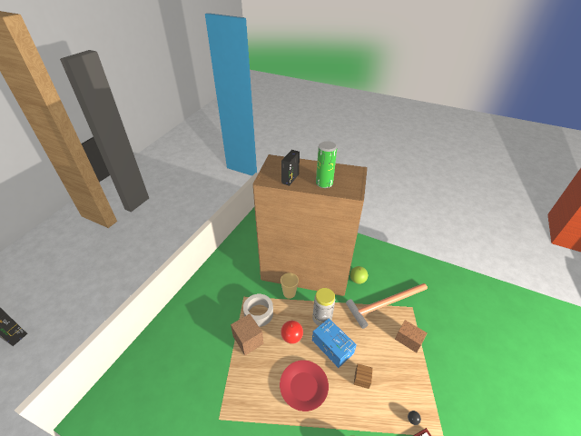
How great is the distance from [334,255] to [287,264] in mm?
191

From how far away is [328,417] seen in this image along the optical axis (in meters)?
0.957

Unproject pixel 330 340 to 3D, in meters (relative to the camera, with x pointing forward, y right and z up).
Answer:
(1.067, 0.131, -0.396)

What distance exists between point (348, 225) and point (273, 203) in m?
0.243

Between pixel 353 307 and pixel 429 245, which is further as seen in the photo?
pixel 429 245

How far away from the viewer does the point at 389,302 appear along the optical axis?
4.023 feet

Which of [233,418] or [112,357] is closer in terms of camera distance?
[233,418]

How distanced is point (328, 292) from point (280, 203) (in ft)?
1.136

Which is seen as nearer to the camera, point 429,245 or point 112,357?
point 112,357

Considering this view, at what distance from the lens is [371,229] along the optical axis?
2.764 metres

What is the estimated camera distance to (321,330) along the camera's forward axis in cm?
109.2

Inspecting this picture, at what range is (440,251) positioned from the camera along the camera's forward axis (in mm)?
2587

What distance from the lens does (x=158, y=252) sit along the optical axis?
254.8 cm

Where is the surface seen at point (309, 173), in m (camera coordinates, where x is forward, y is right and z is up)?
(1.052, 0.060, 0.141)

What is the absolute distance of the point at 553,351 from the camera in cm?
111.0

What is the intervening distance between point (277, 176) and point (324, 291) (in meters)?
0.414

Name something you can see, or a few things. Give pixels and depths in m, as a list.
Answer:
- box (333, 342): 1.060 m
- cube (363, 376): 0.998 m
- can (326, 163): 0.934 m

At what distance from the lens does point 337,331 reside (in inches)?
42.93
